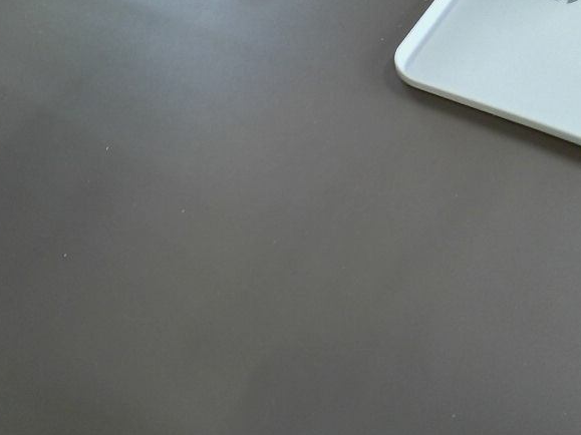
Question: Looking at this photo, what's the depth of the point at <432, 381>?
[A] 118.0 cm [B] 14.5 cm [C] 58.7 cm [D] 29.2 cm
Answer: D

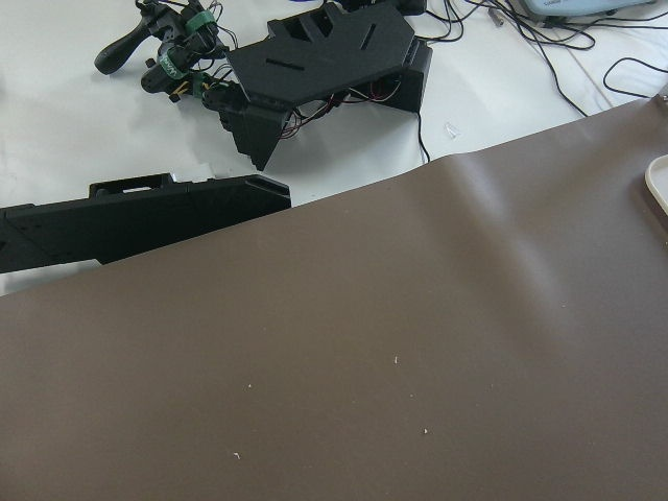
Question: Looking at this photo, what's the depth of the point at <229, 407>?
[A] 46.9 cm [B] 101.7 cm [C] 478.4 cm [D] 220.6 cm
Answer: A

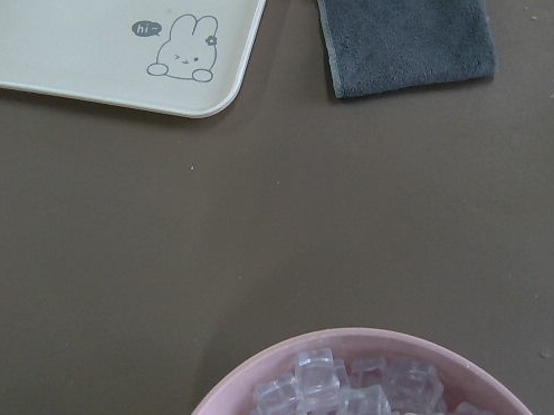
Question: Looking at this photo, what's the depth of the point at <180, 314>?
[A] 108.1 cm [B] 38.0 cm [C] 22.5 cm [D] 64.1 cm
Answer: B

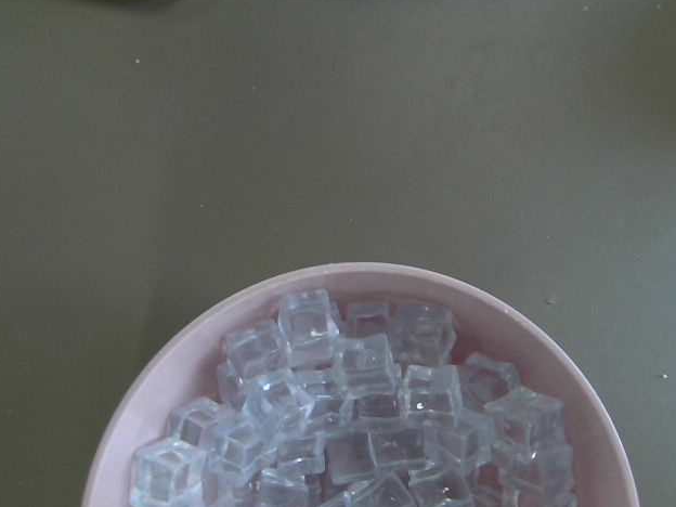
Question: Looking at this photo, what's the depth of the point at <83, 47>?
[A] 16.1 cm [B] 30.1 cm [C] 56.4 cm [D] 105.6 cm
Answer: B

